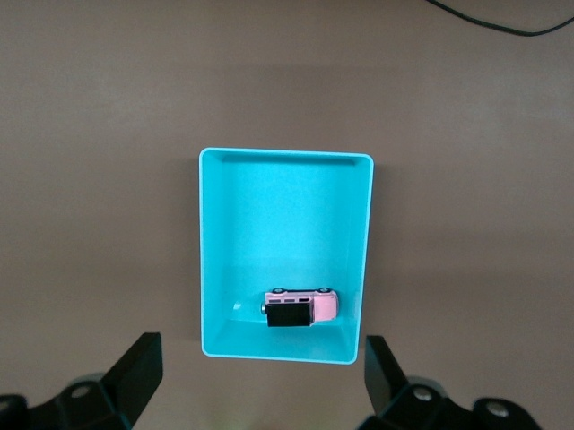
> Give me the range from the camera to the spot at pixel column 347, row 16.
~52.3 centimetres
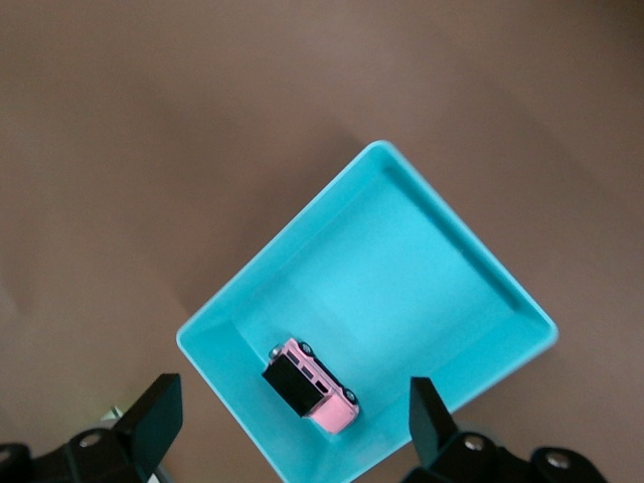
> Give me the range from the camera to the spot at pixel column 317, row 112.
~47.8 centimetres
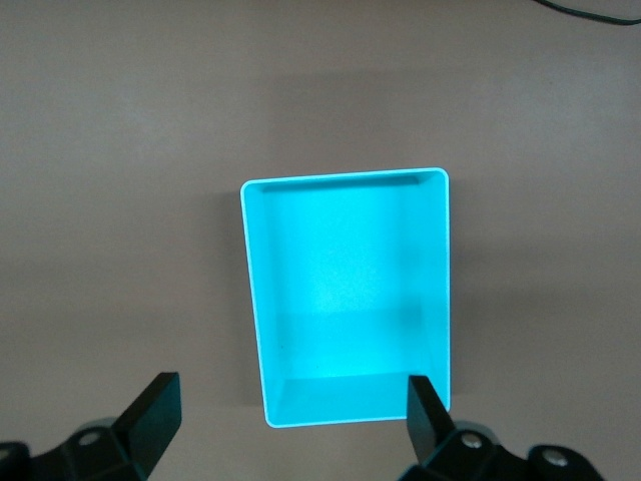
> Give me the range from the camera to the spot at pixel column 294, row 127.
~51.9 centimetres
